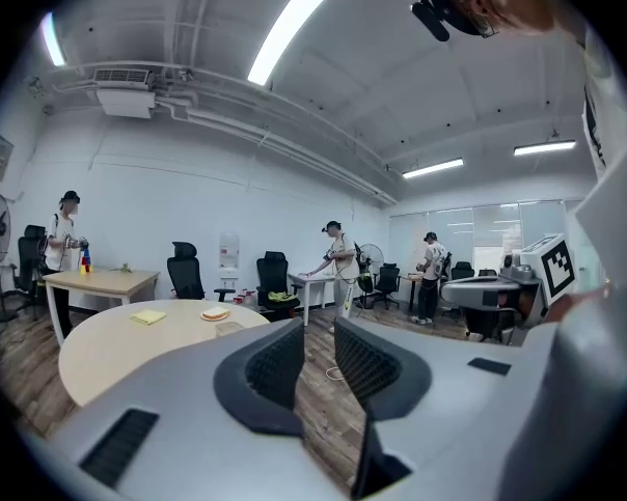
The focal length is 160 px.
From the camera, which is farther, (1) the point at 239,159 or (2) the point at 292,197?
(2) the point at 292,197

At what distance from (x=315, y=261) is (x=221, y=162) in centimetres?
224.7

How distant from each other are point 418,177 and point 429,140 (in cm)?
131.6

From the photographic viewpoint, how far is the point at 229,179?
2022 mm

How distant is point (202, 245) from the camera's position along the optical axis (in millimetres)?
1836

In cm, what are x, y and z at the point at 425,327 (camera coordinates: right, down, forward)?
(178.2, 125.7, 206.8)

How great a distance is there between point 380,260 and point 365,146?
2.365 metres

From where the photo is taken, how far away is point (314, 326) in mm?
2208

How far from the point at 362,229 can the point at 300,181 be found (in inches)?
74.91

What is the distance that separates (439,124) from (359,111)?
5.234 ft

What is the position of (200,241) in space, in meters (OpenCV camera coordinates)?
(-1.488, -0.112, 1.819)

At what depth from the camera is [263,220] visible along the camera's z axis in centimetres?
232.0

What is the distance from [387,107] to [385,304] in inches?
152.44

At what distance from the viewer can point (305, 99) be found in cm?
195.0

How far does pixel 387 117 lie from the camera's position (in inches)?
84.13

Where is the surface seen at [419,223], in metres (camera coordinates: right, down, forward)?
(2.657, -0.658, 3.426)

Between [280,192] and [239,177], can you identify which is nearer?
[239,177]

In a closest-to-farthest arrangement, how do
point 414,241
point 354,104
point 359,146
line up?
point 354,104 < point 359,146 < point 414,241

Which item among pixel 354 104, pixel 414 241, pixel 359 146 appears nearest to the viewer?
pixel 354 104

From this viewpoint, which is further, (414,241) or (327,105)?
(414,241)

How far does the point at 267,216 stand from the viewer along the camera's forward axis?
2.355 metres

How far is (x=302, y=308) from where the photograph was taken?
8.975 ft

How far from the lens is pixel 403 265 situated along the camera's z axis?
3.675 meters
